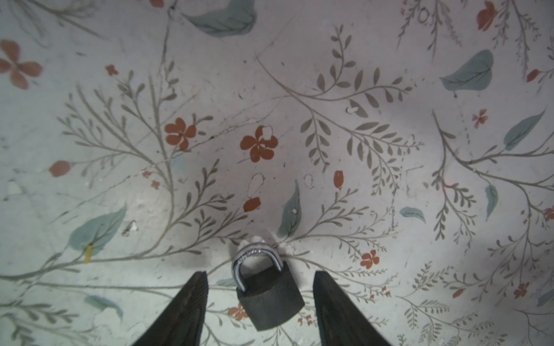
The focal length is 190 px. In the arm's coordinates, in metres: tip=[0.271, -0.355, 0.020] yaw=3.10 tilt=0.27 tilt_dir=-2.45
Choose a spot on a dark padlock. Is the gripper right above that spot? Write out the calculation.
Dark padlock: at (271, 296)
Spot straight below the gripper: (253, 258)
Gap right in the image ≈ 0.008 m
Gap up in the image ≈ -0.015 m
Image right, in the arm's axes = (cos(yaw), sin(yaw)) = (cos(3.10), sin(3.10)) = (-0.999, 0.042)
Image up, in the arm's axes = (-sin(yaw), cos(yaw)) = (-0.042, -0.999)
Move = gap right * image right + gap up * image up = 0.008 * (-0.999, 0.042) + (-0.015) * (-0.042, -0.999) = (-0.007, 0.015) m
Target = tip + move = (0.271, -0.355) + (-0.007, 0.015) = (0.264, -0.340) m
Distance to move = sqrt((-0.007)^2 + 0.015^2) = 0.017 m
Lined up (within 0.02 m)? 0.017 < 0.02, so yes
